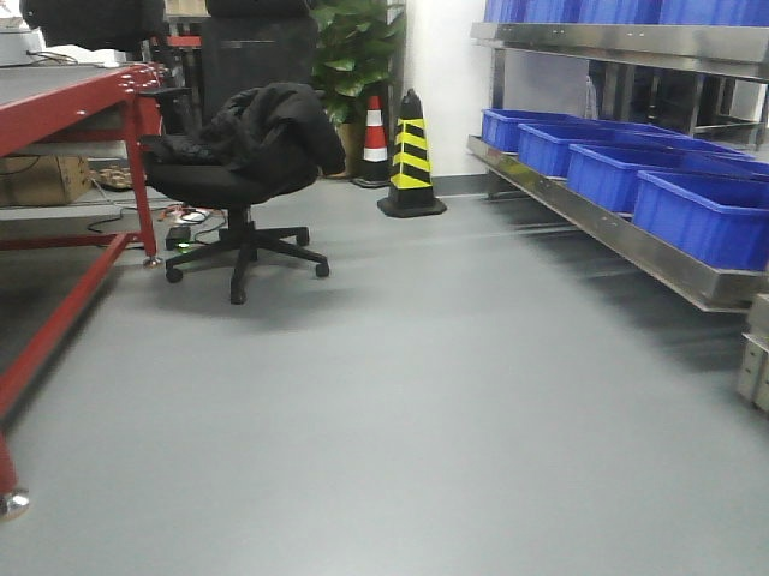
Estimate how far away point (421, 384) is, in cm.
167.5
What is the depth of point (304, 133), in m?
2.01
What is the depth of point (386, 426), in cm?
150.8
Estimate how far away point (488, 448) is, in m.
1.43
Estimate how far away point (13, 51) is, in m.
2.54
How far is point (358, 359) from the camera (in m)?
1.84
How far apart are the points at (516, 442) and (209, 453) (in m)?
0.75
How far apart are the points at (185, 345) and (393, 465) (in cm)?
86.8
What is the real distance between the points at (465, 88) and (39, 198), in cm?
240.4
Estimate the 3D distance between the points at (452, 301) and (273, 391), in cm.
76.6
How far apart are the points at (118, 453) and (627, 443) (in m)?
1.23
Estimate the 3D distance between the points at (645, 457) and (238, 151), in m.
1.60
